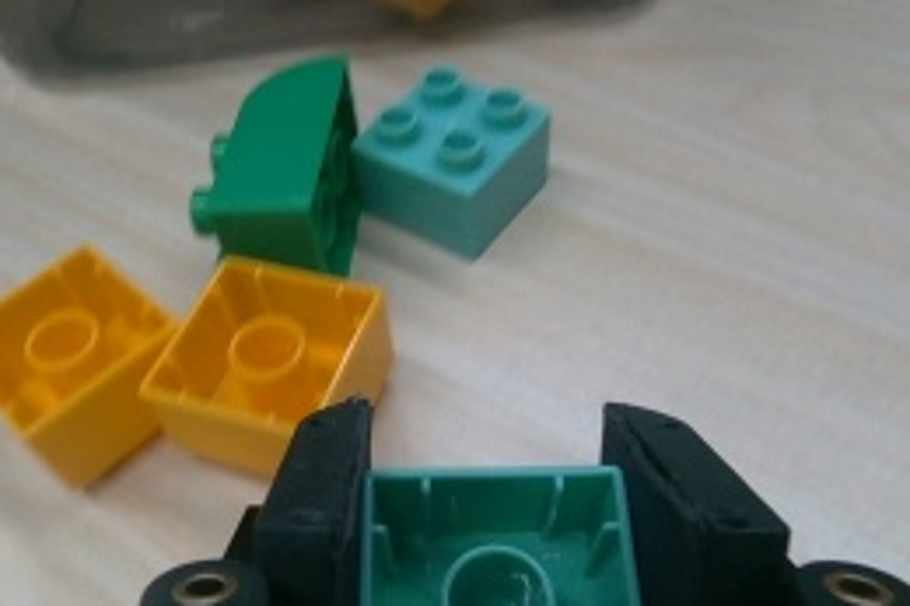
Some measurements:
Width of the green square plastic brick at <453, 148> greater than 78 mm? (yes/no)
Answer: No
